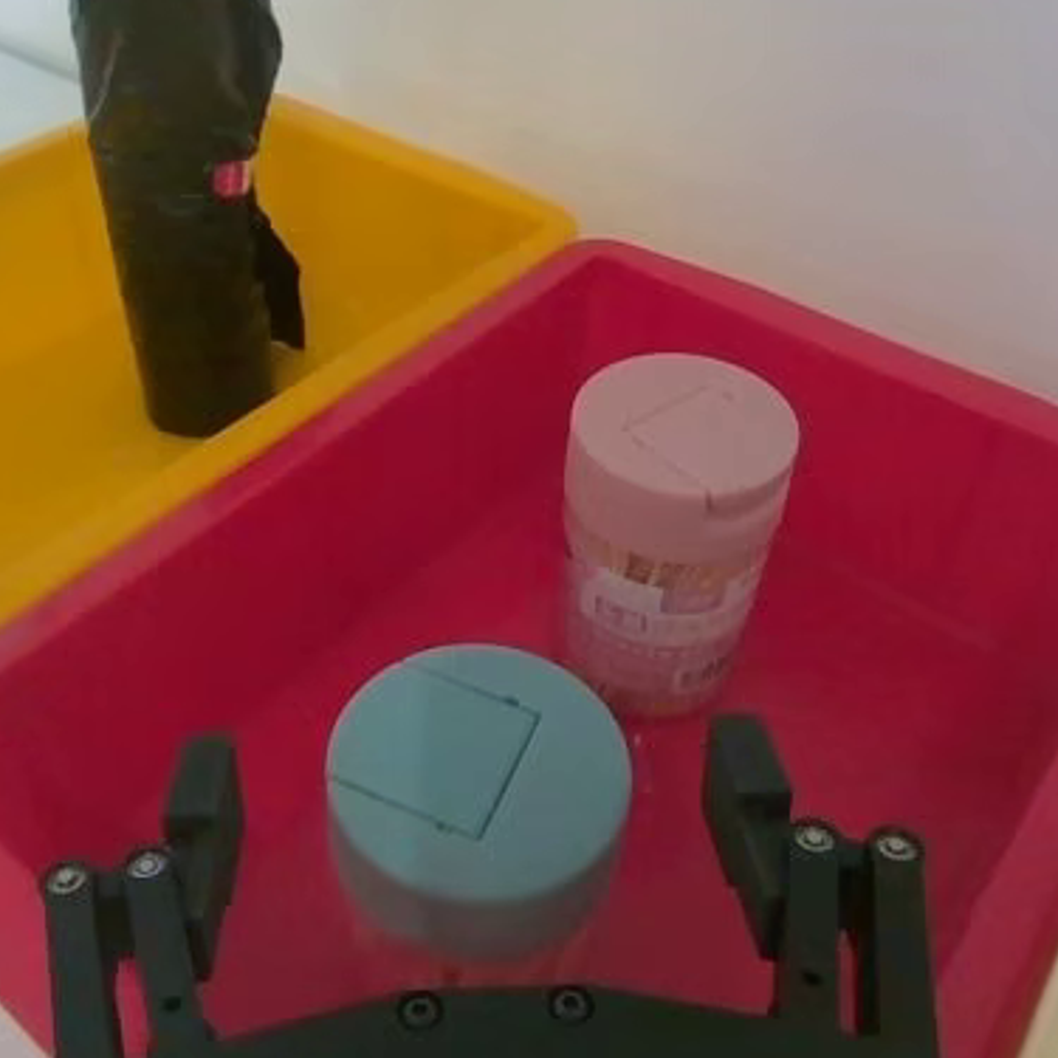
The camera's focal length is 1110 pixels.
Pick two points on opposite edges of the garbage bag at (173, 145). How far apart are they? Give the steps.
True size: about 4.5 cm
Opposite edges: (94, 157), (259, 133)
Size in the image = sqrt((259 - 94)^2 + (157 - 133)^2) = 167 px
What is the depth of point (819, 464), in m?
0.302
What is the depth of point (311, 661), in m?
0.292
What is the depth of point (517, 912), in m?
0.164
